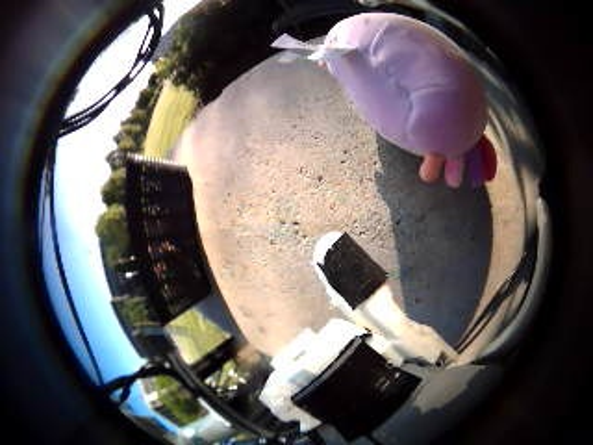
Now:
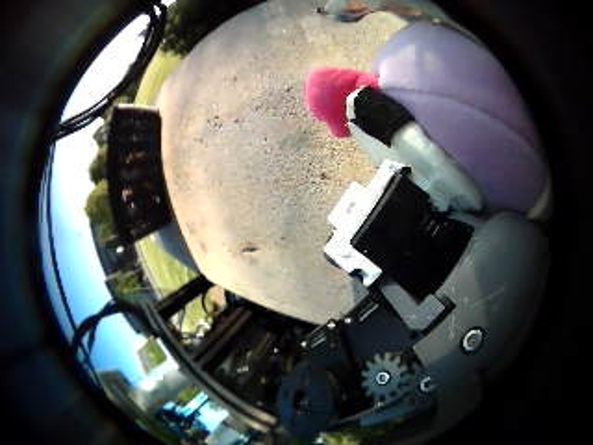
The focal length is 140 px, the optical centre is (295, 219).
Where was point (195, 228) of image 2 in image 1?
[253, 314]
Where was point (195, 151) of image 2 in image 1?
[261, 248]
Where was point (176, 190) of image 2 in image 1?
[226, 273]
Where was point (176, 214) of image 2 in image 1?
[223, 292]
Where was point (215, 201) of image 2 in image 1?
[293, 304]
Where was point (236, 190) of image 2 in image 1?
[323, 303]
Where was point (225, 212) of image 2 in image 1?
[305, 315]
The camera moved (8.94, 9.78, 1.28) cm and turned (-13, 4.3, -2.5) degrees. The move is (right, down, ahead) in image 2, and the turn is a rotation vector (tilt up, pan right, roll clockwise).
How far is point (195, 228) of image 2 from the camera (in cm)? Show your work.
In image 1: (253, 314)
Lens distortion: too large to triangulate
Depth: about 22.9 cm
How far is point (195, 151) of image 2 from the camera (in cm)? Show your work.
In image 1: (261, 248)
Lens distortion: too large to triangulate
Depth: about 16.8 cm
